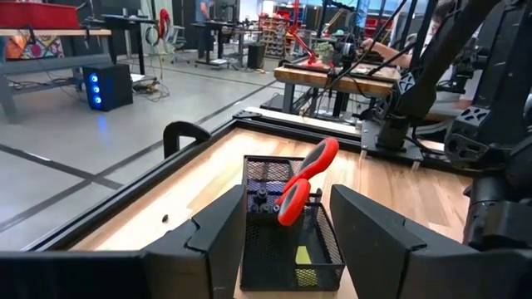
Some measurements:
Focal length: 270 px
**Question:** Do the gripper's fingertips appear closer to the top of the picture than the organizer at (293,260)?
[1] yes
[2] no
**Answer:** 1

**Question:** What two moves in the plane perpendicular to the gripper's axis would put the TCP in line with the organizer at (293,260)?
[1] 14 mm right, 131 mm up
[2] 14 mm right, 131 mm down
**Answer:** 2

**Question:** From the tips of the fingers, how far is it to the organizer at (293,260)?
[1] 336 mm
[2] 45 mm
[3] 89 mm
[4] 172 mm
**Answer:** 4

